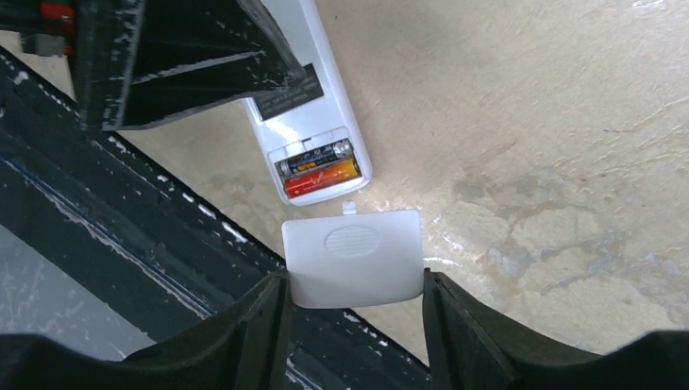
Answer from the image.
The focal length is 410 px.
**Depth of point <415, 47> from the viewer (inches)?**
8.1 in.

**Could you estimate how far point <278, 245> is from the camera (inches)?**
10.1 in.

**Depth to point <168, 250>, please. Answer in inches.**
10.8 in.

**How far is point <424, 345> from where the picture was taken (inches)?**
9.9 in.

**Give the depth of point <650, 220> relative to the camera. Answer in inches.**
7.8 in.

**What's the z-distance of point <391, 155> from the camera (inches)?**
8.8 in.

